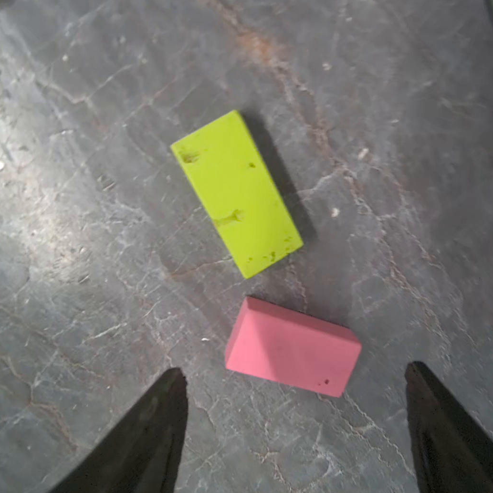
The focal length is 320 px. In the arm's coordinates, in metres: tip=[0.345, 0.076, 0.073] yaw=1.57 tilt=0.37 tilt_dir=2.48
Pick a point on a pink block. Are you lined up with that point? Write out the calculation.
Pink block: pixel (288, 348)
Where the gripper would land: (267, 312)
Error right in the picture ≈ 0.009 m
Error up in the picture ≈ -0.017 m
Picture right, in the arm's axes = (cos(yaw), sin(yaw)) = (cos(1.57), sin(1.57)) = (0.001, 1.000)
Picture up, in the arm's axes = (-sin(yaw), cos(yaw)) = (-1.000, 0.001)
Move = error right · picture right + error up · picture up = 0.009 · (0.001, 1.000) + (-0.017) · (-1.000, 0.001) = (0.017, 0.009) m
Goal = tip + move = (0.345, 0.076) + (0.017, 0.009) = (0.362, 0.085) m
Distance to move = √(0.017² + 0.009²) = 0.019 m
Lined up (within 0.02 m)? 0.019 < 0.02, so yes
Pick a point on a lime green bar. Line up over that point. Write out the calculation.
Lime green bar: pixel (218, 155)
Where the gripper would land: (267, 312)
Error right in the picture ≈ -0.020 m
Error up in the picture ≈ 0.065 m
Picture right, in the arm's axes = (cos(yaw), sin(yaw)) = (cos(1.57), sin(1.57)) = (0.001, 1.000)
Picture up, in the arm's axes = (-sin(yaw), cos(yaw)) = (-1.000, 0.001)
Move = error right · picture right + error up · picture up = -0.020 · (0.001, 1.000) + 0.065 · (-1.000, 0.001) = (-0.065, -0.020) m
Goal = tip + move = (0.345, 0.076) + (-0.065, -0.020) = (0.280, 0.056) m
Distance to move = √((-0.065)² + (-0.020)²) = 0.068 m
Lined up to begin with (within 0.02 m)? 0.068 ≥ 0.02, so no
